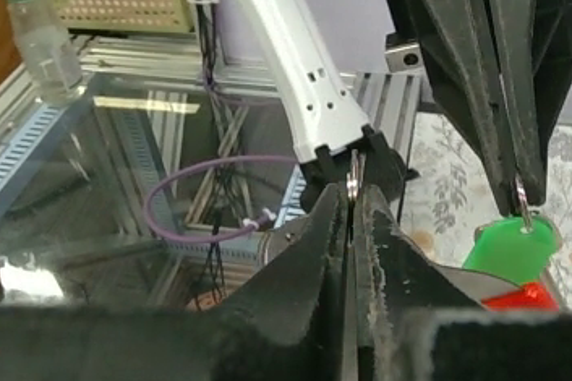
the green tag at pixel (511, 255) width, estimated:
2.2cm.
